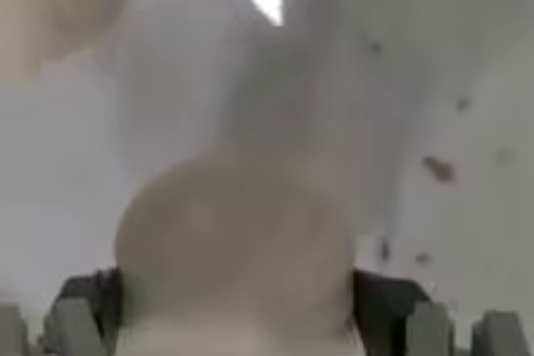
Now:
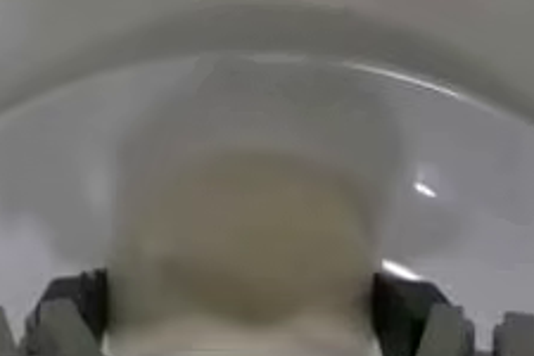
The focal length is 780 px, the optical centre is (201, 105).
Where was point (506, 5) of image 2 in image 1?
out of view
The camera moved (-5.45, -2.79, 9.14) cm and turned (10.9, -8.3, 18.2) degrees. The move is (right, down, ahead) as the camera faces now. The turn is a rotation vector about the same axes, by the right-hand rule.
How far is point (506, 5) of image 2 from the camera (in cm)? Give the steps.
Same point in image 1: out of view, so can't triangulate
Depth by eye ≈ 26.3 cm
